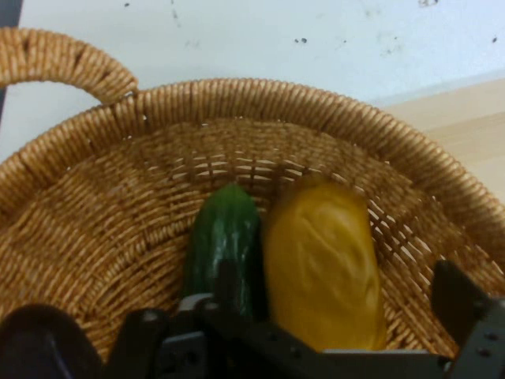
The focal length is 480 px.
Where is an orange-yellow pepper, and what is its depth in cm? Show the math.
Location: (321, 272)
Endpoints: (266, 272), (375, 259)
Size in the image = √((375 - 266)² + (272 - 259)²) = 110 px
True size ≈ 4.4 cm
Depth = focal length × true size / size in the image = 480 × 4.4 / 110 = 19.2 cm
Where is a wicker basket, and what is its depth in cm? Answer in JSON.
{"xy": [102, 195], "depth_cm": 23.7}
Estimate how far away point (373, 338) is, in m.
0.187
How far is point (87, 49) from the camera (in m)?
0.179
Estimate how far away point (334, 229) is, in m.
0.195
